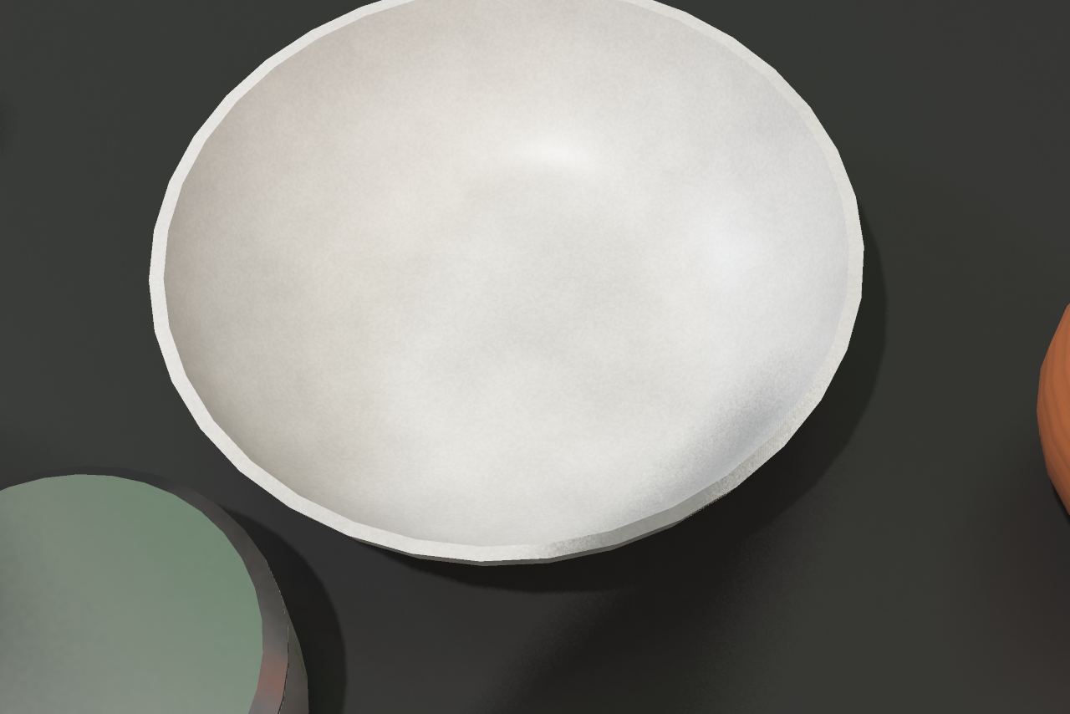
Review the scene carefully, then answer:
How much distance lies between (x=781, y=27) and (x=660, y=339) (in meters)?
0.102

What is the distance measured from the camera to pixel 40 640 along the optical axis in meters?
0.324

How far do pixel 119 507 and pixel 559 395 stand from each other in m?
0.099

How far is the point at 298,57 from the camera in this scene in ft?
1.298

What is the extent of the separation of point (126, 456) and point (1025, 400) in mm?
197

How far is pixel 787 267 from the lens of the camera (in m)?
0.381

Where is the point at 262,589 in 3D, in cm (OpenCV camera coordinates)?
(-5.1, 4.3, 32.9)

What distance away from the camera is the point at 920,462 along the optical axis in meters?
0.377

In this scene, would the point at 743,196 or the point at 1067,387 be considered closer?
the point at 1067,387

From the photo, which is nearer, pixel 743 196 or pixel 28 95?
pixel 743 196

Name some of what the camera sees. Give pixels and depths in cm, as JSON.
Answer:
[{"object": "bowl", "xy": [506, 273], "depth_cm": 40.2}]

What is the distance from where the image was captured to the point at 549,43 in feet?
1.344

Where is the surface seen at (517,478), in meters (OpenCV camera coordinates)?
(-0.004, 0.026, 0.373)

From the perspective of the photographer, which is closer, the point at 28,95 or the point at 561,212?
the point at 561,212

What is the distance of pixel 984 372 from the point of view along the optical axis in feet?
1.273

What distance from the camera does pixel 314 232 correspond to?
0.402 metres

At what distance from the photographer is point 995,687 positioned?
34.9cm

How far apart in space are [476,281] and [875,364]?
3.60 inches
